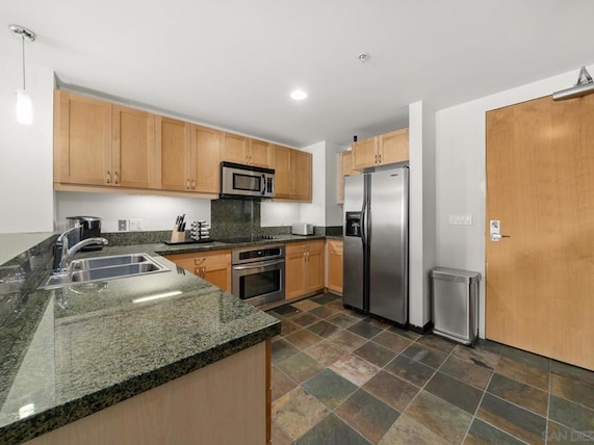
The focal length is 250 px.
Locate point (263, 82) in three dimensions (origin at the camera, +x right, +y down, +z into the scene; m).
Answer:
(-0.28, -1.21, 2.20)

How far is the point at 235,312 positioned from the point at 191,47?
183cm

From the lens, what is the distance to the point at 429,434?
1.35 meters

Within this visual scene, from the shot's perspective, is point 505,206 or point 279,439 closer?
point 279,439

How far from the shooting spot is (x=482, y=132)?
2358 millimetres

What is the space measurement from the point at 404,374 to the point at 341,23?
2428mm

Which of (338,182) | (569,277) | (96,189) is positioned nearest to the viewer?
(569,277)

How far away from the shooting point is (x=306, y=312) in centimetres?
305

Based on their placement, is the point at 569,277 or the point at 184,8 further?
the point at 569,277

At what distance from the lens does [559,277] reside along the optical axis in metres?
1.96

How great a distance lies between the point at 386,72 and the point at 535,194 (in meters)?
1.64

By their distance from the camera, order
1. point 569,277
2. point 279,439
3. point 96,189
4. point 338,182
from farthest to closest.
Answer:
point 338,182
point 96,189
point 569,277
point 279,439

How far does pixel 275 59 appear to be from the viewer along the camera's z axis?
73.9 inches

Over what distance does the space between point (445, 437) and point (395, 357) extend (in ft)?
2.50

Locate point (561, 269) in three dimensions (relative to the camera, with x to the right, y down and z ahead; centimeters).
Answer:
(216, 39, 195)

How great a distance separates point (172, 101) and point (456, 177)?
3.01 meters

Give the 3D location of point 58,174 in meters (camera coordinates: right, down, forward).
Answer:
(-1.94, -0.39, 2.16)

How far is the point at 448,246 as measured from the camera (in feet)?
8.59

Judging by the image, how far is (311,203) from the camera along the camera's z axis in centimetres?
403

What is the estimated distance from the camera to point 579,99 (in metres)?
1.86

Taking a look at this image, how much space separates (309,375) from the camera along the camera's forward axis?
73.9 inches

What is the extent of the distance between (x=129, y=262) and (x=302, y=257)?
1.96 meters

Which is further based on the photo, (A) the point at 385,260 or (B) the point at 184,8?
(A) the point at 385,260
